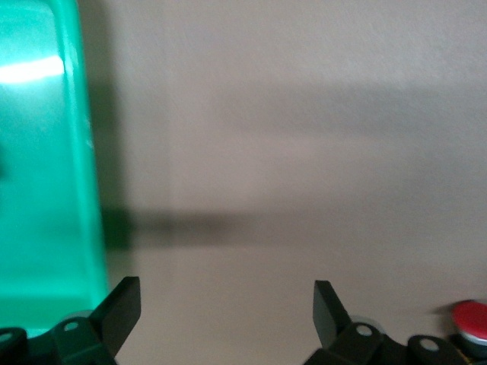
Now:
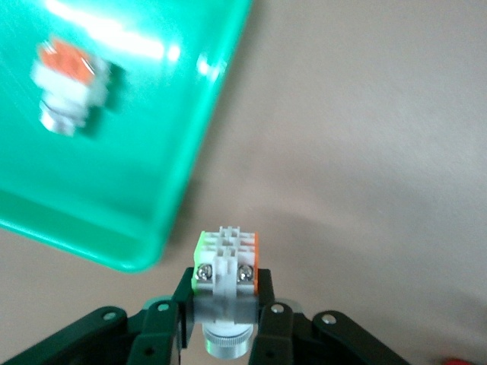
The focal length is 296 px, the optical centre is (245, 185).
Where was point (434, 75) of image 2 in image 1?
[335, 23]
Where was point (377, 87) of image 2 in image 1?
[277, 60]
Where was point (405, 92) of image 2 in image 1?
[310, 53]
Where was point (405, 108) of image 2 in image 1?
[317, 71]
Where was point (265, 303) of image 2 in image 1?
on the gripper
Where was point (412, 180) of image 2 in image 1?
[356, 145]
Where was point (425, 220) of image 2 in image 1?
[387, 181]
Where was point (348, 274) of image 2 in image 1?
[328, 263]
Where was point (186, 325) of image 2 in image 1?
on the gripper
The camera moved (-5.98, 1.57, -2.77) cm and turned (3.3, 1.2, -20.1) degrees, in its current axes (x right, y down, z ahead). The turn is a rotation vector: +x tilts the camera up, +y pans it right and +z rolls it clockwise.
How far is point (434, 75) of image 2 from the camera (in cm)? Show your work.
Same point in image 1: (335, 23)
Lens distortion: small
Corrected for the turn = (335, 23) rotated by (-3.3, -1.2, 20.1) degrees = (372, 83)
Disparity in x = 372 - 434 = -62 px
Pixels from centre = 372 - 245 = 127 px
Depth = (focal length × move right - pixels from centre × move ahead) / disparity = (296 × (-5.98) - 127 × (-2.77)) / (-62) = (-1770.08 - (-351.79)) / (-62) = -1418.29 / (-62) = 22.9 cm
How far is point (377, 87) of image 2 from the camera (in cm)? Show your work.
Same point in image 1: (277, 60)
Lens distortion: small
Corrected for the turn = (277, 60) rotated by (-3.3, -1.2, 20.1) degrees = (307, 97)
Disparity in x = 307 - 377 = -70 px
Pixels from centre = 307 - 245 = 62 px
Depth = (focal length × move right - pixels from centre × move ahead) / disparity = (296 × (-5.98) - 62 × (-2.77)) / (-70) = (-1770.08 - (-171.74)) / (-70) = -1598.34 / (-70) = 22.8 cm
